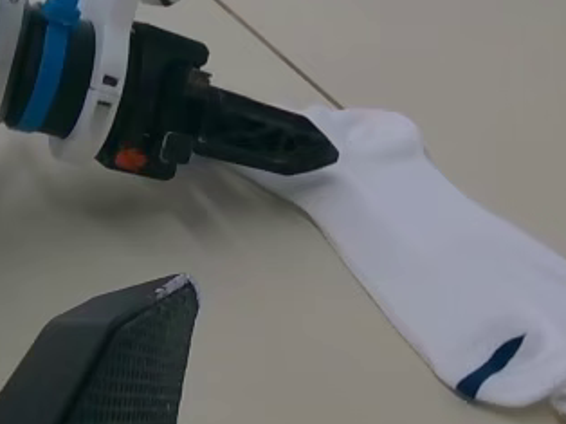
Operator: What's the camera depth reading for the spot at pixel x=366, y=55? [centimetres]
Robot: 47.4 cm
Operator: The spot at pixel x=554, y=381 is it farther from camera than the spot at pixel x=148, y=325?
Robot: yes
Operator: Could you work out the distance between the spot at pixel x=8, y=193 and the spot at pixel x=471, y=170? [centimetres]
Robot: 22.6 cm
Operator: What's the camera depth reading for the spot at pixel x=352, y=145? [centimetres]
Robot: 38.3 cm
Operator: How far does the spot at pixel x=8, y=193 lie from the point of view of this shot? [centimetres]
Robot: 33.3 cm
